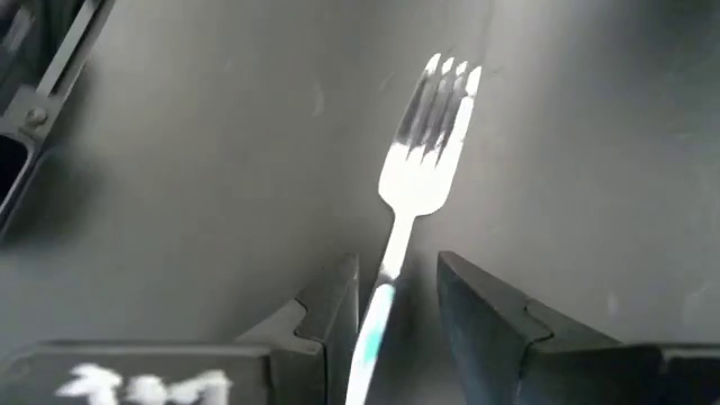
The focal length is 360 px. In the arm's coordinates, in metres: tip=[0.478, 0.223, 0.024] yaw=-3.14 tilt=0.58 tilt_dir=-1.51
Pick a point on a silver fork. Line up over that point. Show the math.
Silver fork: pixel (422, 169)
Spot straight below the gripper: (392, 267)
Offset right in the image ≈ 0.012 m
Offset up in the image ≈ 0.037 m
Image right, in the arm's axes = (cos(yaw), sin(yaw)) = (cos(-3.14), sin(-3.14)) = (-1.000, -0.002)
Image up, in the arm's axes = (-sin(yaw), cos(yaw)) = (0.002, -1.000)
Move = offset right × image right + offset up × image up = 0.012 × (-1.000, -0.002) + 0.037 × (0.002, -1.000) = (-0.012, -0.037) m
Target = tip + move = (0.478, 0.223) + (-0.012, -0.037) = (0.466, 0.186) m
Length of the move = √((-0.012)² + (-0.037)²) = 0.039 m
Already lined up (within 0.02 m)? 0.039 ≥ 0.02, so no
